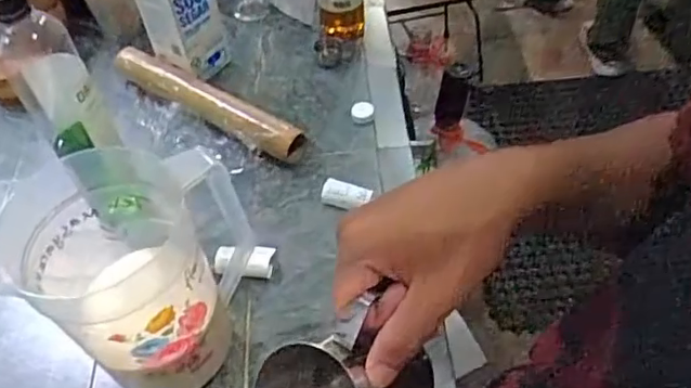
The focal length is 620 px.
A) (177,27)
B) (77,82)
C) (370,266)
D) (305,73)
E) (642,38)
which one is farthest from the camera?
(642,38)

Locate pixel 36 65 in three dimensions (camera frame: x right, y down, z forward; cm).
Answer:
(-29.5, -12.3, 59.2)

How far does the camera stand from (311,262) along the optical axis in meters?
0.661

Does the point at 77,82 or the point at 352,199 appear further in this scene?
the point at 352,199

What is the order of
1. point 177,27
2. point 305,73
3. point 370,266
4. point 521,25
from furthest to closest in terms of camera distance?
1. point 521,25
2. point 305,73
3. point 177,27
4. point 370,266

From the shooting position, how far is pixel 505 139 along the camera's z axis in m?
1.550

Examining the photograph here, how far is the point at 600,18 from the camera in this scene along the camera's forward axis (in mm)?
2347

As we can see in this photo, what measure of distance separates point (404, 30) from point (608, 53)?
2.711 feet

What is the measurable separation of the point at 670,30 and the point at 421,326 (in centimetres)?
250.2

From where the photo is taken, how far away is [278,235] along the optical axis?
684mm

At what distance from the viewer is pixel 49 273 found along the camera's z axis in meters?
0.531

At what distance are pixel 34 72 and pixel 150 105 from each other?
8.87 inches

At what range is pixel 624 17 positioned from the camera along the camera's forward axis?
7.678 feet

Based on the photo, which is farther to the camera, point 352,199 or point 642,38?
point 642,38

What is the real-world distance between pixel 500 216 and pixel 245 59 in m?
0.637

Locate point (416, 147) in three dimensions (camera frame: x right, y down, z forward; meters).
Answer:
(0.119, -0.077, 1.041)

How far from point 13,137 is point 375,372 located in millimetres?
701

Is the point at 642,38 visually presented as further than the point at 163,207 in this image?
Yes

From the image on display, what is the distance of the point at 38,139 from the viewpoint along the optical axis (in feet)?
2.652

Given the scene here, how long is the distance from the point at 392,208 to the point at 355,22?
62.7cm

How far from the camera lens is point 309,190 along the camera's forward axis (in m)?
0.724

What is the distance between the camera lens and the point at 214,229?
682 mm

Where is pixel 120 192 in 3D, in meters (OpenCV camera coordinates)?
(-0.186, -0.001, 0.515)
